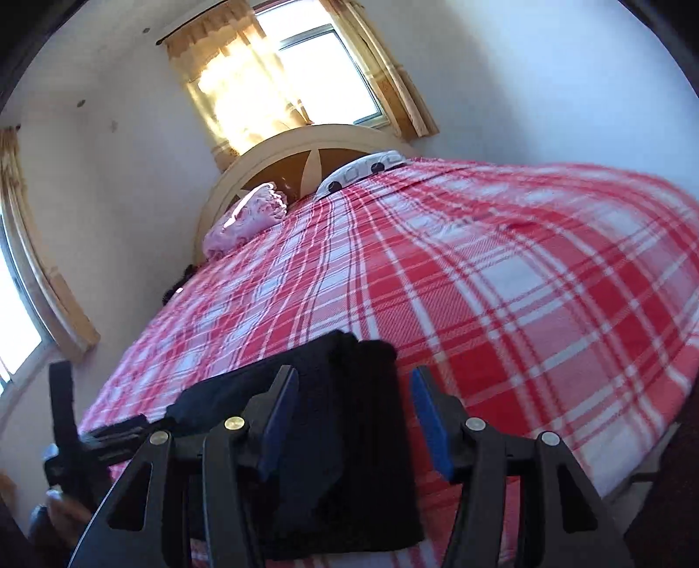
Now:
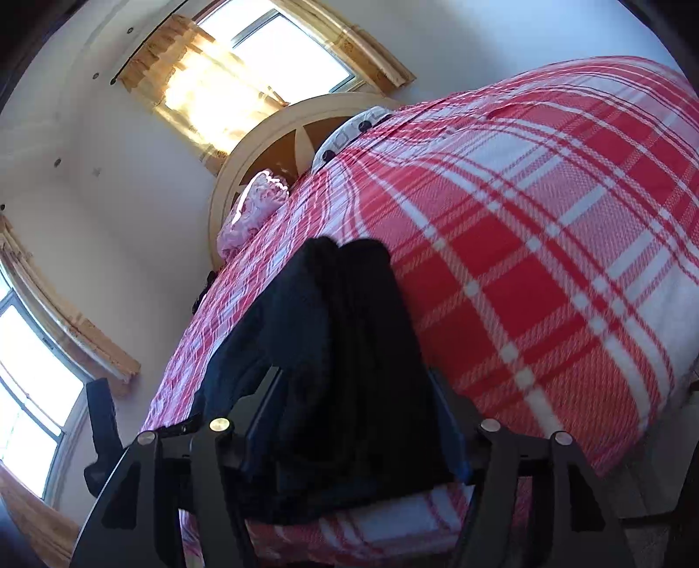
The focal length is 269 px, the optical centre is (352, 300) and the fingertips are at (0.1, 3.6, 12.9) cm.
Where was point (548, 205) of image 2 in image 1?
[538, 347]
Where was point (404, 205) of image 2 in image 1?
[414, 302]
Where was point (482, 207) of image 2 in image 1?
[484, 332]
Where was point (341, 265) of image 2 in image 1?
[356, 357]
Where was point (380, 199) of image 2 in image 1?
[390, 281]
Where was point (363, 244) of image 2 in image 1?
[379, 347]
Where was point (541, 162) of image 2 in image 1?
[544, 302]
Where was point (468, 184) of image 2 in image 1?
[477, 304]
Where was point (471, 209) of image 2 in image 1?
[474, 332]
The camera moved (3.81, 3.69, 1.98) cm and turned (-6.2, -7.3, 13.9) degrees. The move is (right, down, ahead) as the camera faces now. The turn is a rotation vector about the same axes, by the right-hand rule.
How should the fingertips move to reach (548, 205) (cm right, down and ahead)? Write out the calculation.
In image 1: (538, 347)
Lens distortion: too large to triangulate
Estimated depth ≈ 11.6 cm
Right of the camera ≈ 11.2 cm
Down from the camera ≈ -5.5 cm
From the fingertips = (right, down, depth) - fingertips = (11.2, -5.5, 11.6) - (0.1, 3.6, 12.9) = (11.1, -9.1, -1.3) cm
Between the fingers? no
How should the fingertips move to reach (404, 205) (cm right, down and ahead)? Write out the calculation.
In image 1: (414, 302)
Lens distortion: too large to triangulate
Estimated depth ≈ 20.4 cm
Right of the camera ≈ 4.2 cm
Down from the camera ≈ -7.7 cm
From the fingertips = (right, down, depth) - fingertips = (4.2, -7.7, 20.4) - (0.1, 3.6, 12.9) = (4.1, -11.3, 7.5) cm
Between the fingers? no
